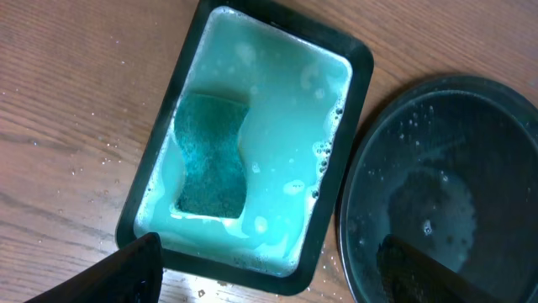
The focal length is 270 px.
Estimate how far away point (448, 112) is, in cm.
34.8
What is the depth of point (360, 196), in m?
0.317
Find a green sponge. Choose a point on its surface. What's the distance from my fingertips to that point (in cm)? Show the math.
Where the fingertips would meet: at (268, 248), depth ≈ 9.5 cm
Green sponge: at (210, 116), depth ≈ 25.7 cm
Forward = object depth - fingertip depth = 25.7 - 9.5 = 16.2 cm
Right of the fingertips ≈ -5.6 cm
Down from the fingertips ≈ -6.7 cm
Straight-line distance = sqrt(forward^2 + right^2 + down^2) = sqrt(16.2^2 + (-5.6)^2 + (-6.7)^2) = 18.4 cm
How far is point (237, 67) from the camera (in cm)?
28.9
